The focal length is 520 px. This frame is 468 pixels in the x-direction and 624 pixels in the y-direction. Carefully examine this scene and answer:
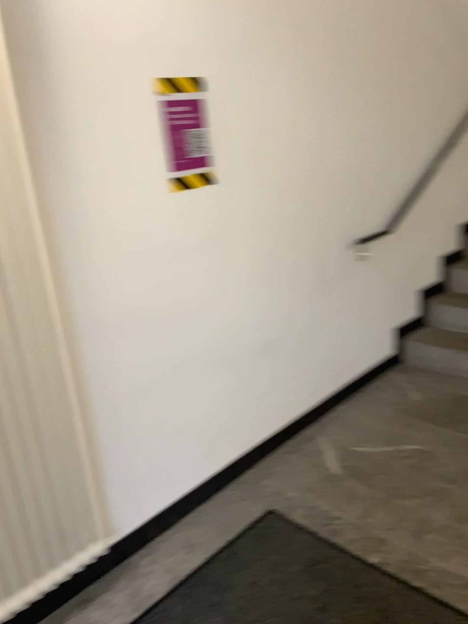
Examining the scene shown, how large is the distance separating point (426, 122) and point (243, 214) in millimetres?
1612

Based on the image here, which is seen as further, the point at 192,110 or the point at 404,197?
the point at 404,197

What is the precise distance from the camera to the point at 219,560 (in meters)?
1.82

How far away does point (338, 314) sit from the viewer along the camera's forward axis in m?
2.66

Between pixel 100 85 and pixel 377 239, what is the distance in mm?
1760

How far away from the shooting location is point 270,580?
5.64 feet

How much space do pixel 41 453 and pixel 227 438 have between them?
34.7 inches

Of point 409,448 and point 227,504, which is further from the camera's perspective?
point 409,448

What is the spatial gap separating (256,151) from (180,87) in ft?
1.41

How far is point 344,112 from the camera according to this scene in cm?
243

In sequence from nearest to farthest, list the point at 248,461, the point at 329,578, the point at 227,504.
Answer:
the point at 329,578 → the point at 227,504 → the point at 248,461

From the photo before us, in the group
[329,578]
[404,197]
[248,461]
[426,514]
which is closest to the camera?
[329,578]

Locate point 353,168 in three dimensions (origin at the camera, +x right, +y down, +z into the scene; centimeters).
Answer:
(60, -68, 255)

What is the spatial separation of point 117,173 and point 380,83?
164 cm

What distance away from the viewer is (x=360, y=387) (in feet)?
9.67

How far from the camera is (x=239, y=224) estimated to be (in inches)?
81.3

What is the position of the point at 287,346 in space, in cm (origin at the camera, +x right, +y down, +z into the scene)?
(25, 19, 240)

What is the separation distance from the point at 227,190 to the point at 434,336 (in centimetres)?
186

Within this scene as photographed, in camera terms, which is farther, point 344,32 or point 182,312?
point 344,32

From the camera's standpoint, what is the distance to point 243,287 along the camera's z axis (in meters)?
2.14

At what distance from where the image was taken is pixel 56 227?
1524 mm

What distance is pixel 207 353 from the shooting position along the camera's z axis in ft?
6.74

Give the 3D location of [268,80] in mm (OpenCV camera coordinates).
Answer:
(140, -895, 2053)
